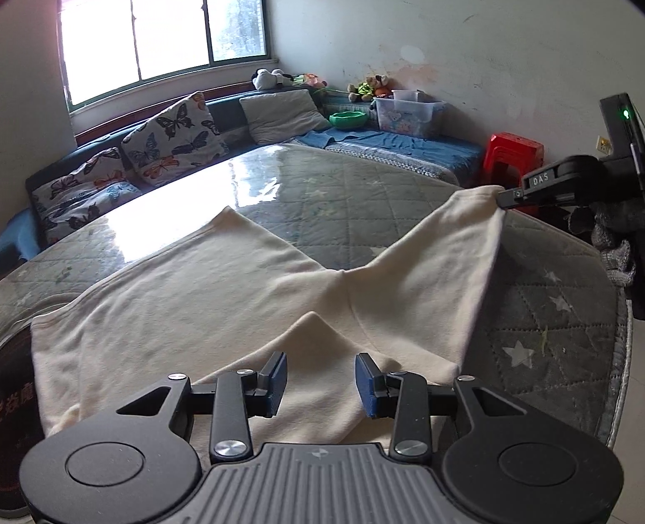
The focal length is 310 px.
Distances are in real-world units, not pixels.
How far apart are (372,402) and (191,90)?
2932 millimetres

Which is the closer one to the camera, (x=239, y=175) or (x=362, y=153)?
(x=239, y=175)

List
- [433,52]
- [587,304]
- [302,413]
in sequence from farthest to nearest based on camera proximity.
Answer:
[433,52] → [587,304] → [302,413]

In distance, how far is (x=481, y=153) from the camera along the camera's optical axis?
1.61 meters

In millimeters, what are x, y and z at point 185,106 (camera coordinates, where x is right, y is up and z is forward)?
(-856, 997, 1636)

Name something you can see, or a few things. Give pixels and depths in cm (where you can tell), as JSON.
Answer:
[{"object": "quilted table", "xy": [361, 200], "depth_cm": 39.1}, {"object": "dark round hotplate", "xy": [7, 387]}, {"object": "cream garment", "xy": [203, 291], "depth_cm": 25.1}]

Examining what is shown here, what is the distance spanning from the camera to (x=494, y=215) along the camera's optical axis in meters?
0.29

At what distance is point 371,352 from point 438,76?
217.0cm

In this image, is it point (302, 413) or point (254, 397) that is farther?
point (302, 413)

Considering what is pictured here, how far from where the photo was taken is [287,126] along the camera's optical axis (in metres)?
2.03

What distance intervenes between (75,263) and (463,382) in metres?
0.46

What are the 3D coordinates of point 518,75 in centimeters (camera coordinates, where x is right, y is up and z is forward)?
(115.1, 113.9, 131.1)

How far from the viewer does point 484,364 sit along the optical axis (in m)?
0.18

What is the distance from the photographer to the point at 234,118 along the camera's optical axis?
6.462ft

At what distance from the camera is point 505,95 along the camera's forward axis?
1.45 metres

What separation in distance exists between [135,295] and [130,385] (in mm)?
105

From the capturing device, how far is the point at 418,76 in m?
1.82

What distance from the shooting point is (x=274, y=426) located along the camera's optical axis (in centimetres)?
14.4
